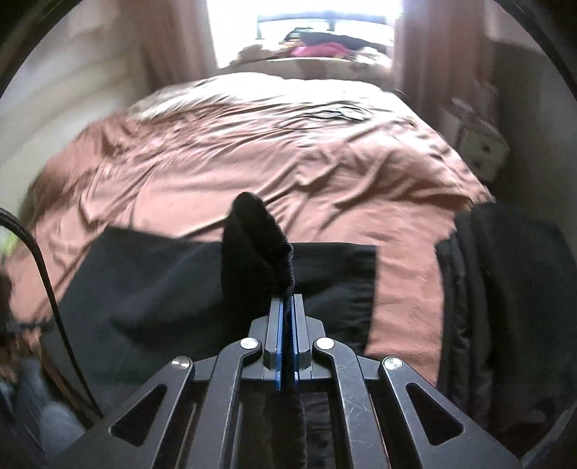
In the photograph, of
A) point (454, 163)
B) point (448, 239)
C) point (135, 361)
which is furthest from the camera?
point (454, 163)

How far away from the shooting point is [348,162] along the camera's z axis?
40.5 centimetres

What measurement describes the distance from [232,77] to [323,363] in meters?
1.300

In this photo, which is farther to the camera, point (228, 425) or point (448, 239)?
point (448, 239)

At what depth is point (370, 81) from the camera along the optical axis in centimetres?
107.0

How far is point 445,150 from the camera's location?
1.551ft

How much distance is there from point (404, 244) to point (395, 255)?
0.025m

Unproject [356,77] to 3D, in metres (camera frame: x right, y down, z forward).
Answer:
(0.424, -1.008, 1.069)

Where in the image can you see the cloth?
(144, 281)

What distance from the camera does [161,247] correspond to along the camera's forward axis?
11.35 inches

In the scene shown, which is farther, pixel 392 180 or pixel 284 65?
pixel 284 65

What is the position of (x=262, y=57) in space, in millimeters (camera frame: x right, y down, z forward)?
(-144, -1120, 1033)

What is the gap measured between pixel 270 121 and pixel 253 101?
25.0 cm

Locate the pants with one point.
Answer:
(256, 238)

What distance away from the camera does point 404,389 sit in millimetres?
49

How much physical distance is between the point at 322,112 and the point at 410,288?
0.600 meters

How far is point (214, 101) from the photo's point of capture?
2.408 feet

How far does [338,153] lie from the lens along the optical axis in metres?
0.422

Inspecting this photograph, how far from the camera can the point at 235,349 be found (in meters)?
0.071

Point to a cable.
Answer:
(40, 267)
